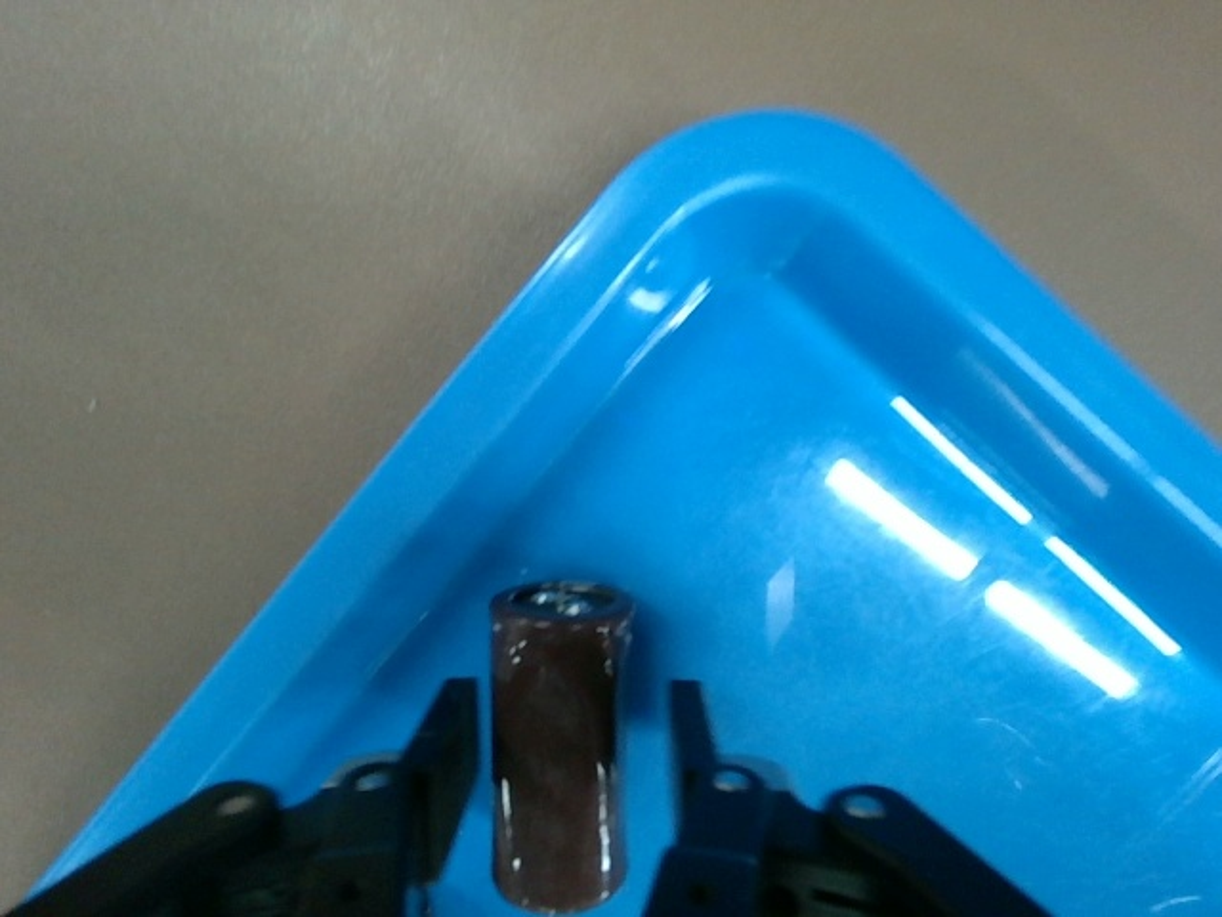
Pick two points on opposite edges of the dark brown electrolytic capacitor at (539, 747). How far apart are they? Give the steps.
Real size ~ 2.4 cm
Edges: (493, 747), (617, 747)
Apparent size = 617 - 493 = 124 px
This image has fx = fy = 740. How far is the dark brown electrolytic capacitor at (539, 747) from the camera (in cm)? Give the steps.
Depth = focal length * real size / apparent size = 740 * 2.4 / 124 = 14.3 cm
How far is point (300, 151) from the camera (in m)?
0.16
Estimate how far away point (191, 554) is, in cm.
17.1
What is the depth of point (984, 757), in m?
0.17
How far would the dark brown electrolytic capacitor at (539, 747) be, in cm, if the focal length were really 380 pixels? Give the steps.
Depth = focal length * real size / apparent size = 380 * 2.4 / 124 = 7.4 cm
